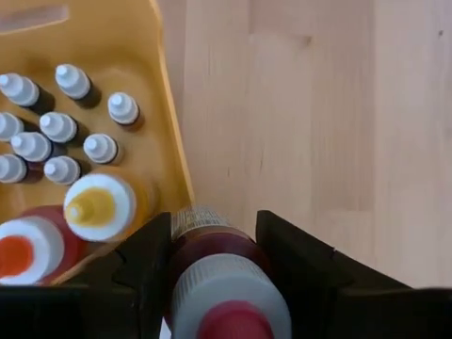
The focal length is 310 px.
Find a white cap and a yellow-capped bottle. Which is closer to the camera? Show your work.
White cap: pixel (18, 88), depth ≈ 18.0 cm
Yellow-capped bottle: pixel (109, 205), depth ≈ 12.6 cm
Depths: 12.6 < 18.0
Closer: yellow-capped bottle
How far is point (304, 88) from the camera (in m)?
0.23
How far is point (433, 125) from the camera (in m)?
0.23
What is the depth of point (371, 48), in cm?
23.3
